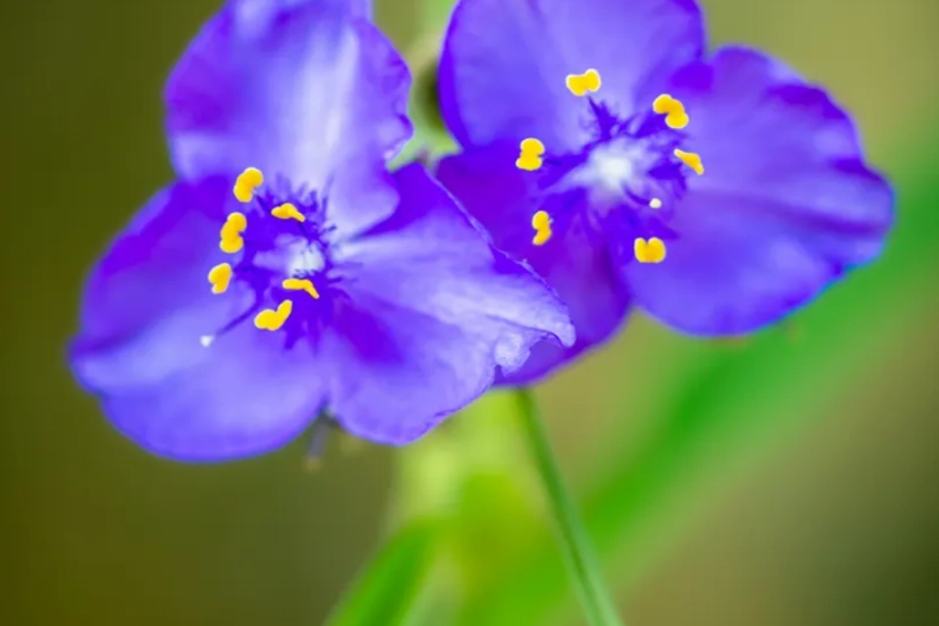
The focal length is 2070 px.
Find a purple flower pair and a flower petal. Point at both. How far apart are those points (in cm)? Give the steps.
Purple flower pair: at (498, 213), depth: about 14.0 cm
Flower petal: at (763, 200), depth: about 14.3 cm
Gap across the image: about 1.8 cm
Depth gap = 14.3 - 14.0 = 0.3 cm
Distance = sqrt(gap across the image^2 + depth gap^2) = sqrt(1.8^2 + 0.3^2) = 1.8 cm
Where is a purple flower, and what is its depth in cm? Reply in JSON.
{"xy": [297, 243], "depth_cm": 14.0}
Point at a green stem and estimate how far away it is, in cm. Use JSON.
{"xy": [596, 609], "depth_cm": 13.8}
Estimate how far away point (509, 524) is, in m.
0.192
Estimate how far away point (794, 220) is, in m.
0.142
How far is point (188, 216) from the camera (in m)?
0.142
